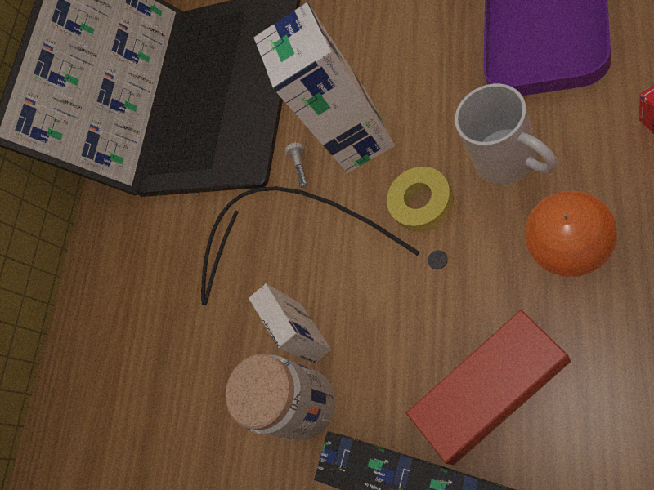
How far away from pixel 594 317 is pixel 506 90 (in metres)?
0.234

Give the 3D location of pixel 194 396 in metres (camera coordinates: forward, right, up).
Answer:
(0.730, -0.158, -0.181)

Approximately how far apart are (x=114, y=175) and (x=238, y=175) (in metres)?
0.189

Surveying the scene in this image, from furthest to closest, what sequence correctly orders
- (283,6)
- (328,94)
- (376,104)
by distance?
(283,6)
(376,104)
(328,94)

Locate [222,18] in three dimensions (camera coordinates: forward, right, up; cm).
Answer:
(93.0, -15.8, 34.5)

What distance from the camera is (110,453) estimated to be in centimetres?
75.2

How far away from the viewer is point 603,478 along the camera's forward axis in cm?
52.6

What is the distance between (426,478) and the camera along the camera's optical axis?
21.72 inches

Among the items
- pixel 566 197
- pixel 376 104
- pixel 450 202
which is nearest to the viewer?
pixel 566 197

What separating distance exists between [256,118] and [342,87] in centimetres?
23.5

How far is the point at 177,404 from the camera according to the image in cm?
73.6

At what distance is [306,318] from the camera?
2.237 feet

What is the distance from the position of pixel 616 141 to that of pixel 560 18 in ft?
0.564

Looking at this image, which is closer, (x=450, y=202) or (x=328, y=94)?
(x=328, y=94)

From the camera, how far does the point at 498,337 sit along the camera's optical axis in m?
0.569

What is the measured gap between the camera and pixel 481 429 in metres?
0.548

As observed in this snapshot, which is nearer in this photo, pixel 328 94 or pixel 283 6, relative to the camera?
pixel 328 94

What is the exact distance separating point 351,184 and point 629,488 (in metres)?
0.423

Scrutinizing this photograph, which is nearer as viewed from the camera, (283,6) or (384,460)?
(384,460)

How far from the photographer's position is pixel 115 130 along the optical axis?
87.2cm

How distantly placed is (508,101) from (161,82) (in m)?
0.546

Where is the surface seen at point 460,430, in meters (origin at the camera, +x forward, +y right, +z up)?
(0.555, 0.121, -0.168)

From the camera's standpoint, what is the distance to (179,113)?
35.26 inches
